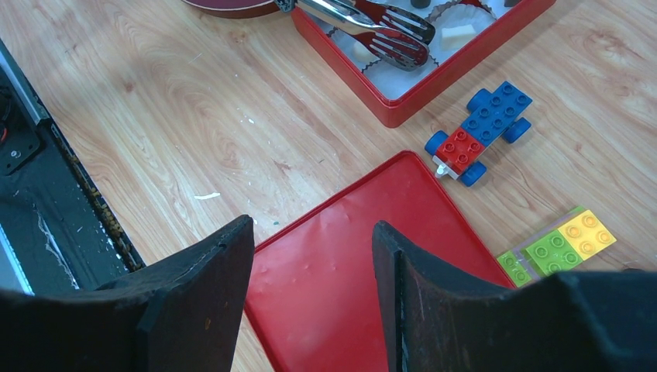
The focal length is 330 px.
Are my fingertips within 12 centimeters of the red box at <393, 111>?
No

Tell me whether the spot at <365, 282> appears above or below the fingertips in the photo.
Below

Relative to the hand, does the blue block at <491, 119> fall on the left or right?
Right

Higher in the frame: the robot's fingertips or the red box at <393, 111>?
The red box at <393, 111>

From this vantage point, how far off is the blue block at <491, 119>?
Approx. 31.4 centimeters

